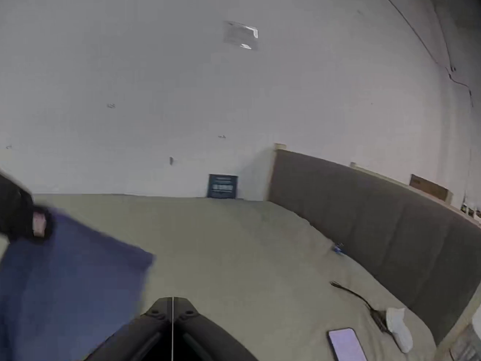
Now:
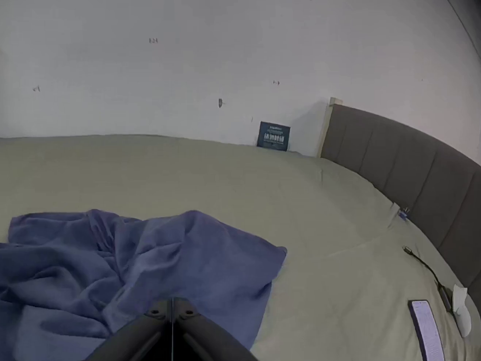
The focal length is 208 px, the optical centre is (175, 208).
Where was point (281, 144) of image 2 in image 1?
[230, 193]
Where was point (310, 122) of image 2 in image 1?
[256, 168]
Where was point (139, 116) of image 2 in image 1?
[100, 176]
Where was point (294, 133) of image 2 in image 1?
[241, 181]
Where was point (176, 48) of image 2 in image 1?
[130, 112]
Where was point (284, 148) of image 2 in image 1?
[232, 196]
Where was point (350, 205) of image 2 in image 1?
[279, 250]
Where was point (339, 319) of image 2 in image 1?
hidden
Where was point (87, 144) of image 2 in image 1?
[54, 206]
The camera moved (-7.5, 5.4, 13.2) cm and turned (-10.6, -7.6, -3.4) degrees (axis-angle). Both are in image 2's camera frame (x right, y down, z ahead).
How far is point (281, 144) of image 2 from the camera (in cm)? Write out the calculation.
In image 1: (230, 193)
Lens distortion: too large to triangulate
Depth by eye ~ 98.8 cm
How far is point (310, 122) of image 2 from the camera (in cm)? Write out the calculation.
In image 1: (256, 168)
Lens distortion: too large to triangulate
Depth by eye ~ 90.8 cm
